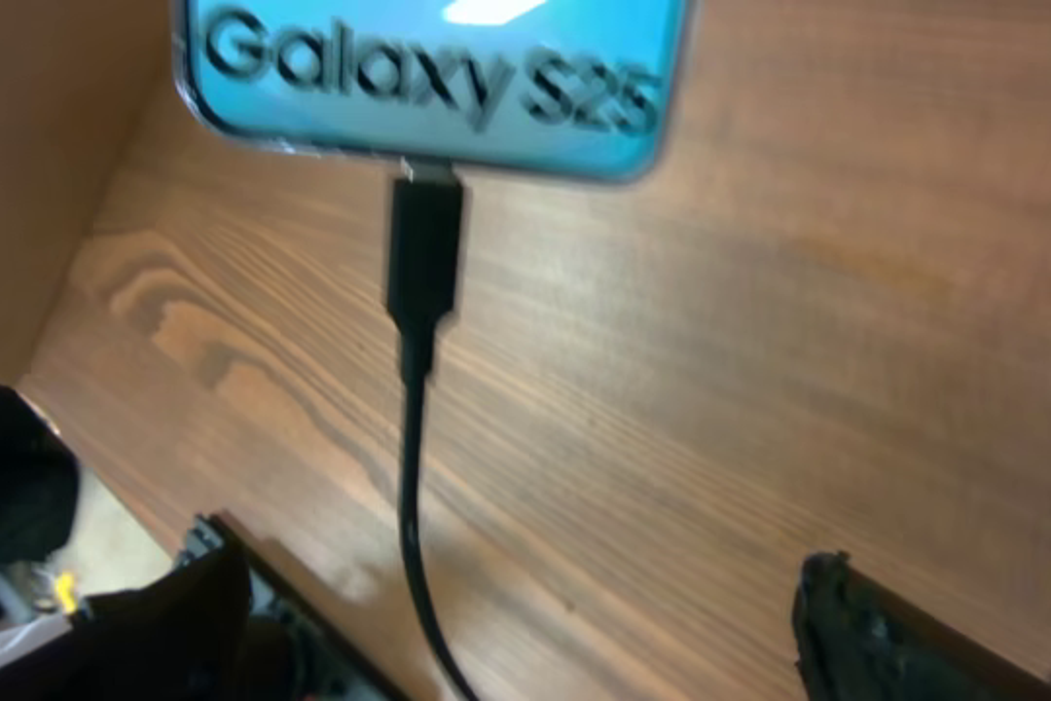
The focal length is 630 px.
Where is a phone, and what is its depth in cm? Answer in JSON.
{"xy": [505, 84], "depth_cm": 8.5}
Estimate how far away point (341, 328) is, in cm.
50.1
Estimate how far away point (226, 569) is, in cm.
8.8
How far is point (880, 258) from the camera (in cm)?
33.3
